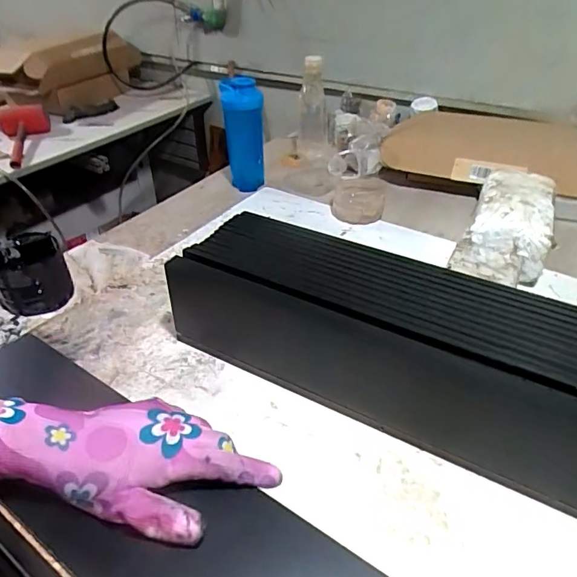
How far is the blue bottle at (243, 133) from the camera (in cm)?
114.6
